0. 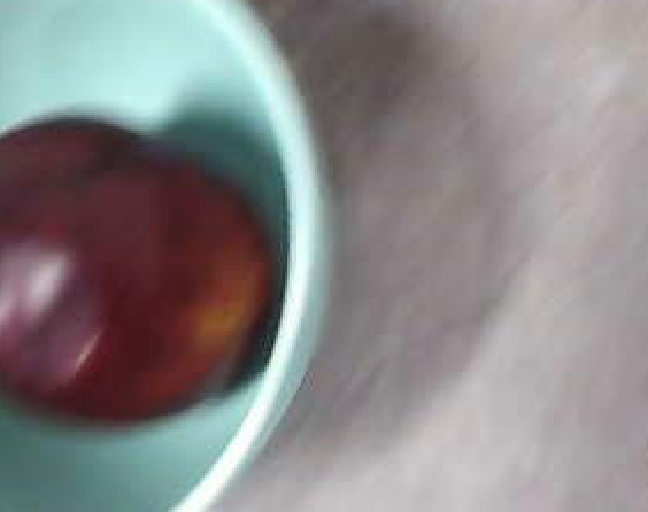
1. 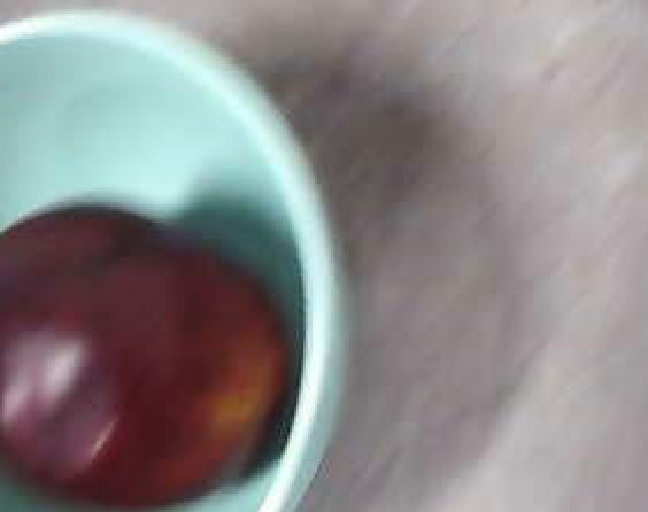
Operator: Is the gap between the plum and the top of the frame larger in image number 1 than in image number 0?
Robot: Yes
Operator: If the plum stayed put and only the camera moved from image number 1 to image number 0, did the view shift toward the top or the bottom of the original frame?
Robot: The bottom
